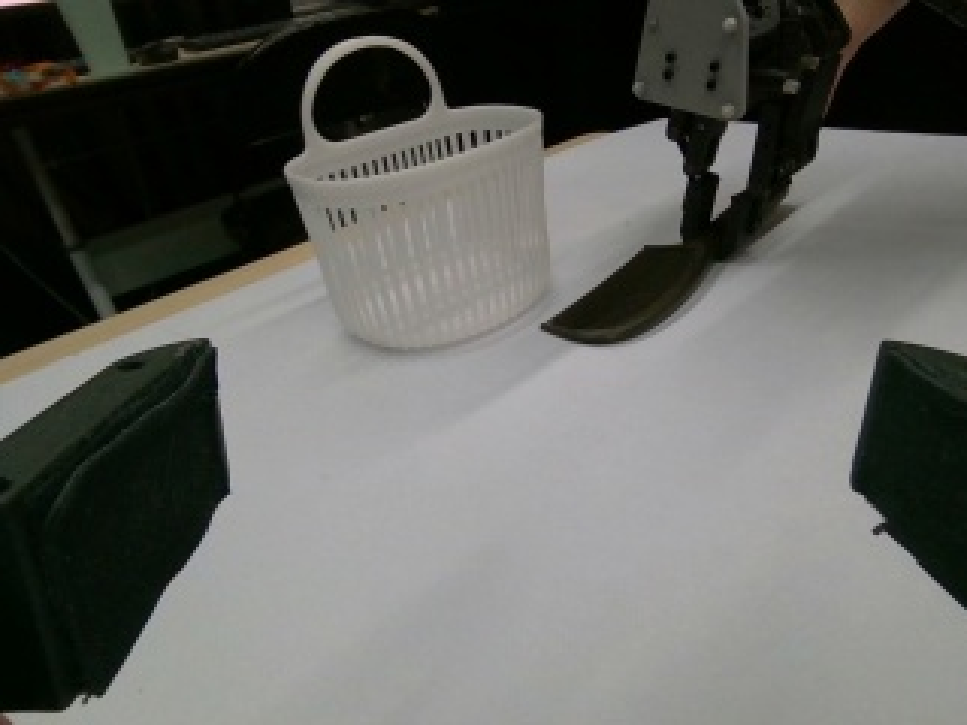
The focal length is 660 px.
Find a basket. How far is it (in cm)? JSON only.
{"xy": [418, 197], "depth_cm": 29.7}
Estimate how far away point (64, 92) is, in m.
0.937
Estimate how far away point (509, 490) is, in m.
0.246
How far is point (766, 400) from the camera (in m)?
0.272
